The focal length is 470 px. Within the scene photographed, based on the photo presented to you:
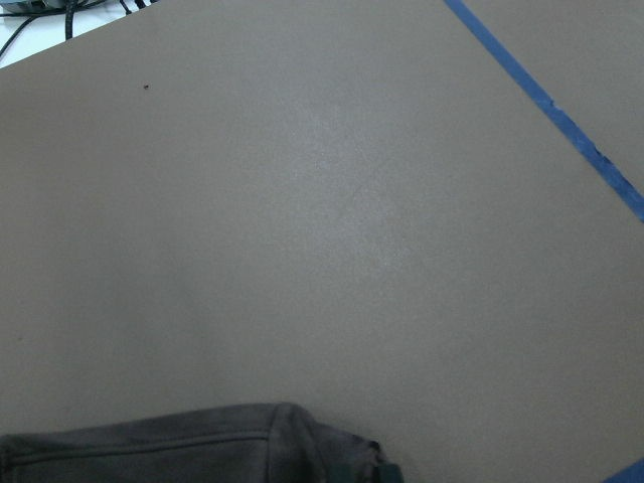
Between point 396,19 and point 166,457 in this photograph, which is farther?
point 396,19

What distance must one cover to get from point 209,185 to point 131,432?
13.9 centimetres

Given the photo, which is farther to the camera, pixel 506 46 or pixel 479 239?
pixel 506 46

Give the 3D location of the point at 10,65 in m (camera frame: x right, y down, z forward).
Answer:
(-0.233, -0.130, 0.344)

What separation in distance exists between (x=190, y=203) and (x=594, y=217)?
22.4cm

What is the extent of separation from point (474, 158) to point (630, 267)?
0.097 meters

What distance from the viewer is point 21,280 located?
26.6cm

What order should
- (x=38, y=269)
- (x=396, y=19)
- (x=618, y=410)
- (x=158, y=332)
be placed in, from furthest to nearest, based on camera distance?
(x=396, y=19), (x=38, y=269), (x=158, y=332), (x=618, y=410)

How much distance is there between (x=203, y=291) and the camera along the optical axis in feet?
0.823

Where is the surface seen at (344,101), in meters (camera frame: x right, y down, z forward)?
(0.014, -0.089, 0.296)

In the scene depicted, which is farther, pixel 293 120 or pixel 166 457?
pixel 293 120

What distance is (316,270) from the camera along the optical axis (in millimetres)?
249

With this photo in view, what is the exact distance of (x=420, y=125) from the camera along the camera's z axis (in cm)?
28.2

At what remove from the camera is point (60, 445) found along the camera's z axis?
0.223m

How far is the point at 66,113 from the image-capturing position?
1.041 feet

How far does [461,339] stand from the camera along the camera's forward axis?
0.740 feet

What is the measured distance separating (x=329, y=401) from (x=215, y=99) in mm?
205

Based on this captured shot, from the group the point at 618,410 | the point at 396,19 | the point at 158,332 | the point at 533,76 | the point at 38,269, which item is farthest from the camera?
the point at 396,19

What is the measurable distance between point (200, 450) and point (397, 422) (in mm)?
92

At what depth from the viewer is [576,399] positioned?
20.9 centimetres

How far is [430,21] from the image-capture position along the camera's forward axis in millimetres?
318

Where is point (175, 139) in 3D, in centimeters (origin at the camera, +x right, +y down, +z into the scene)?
(-9.5, -6.4, 29.8)

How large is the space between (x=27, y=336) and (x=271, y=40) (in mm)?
240
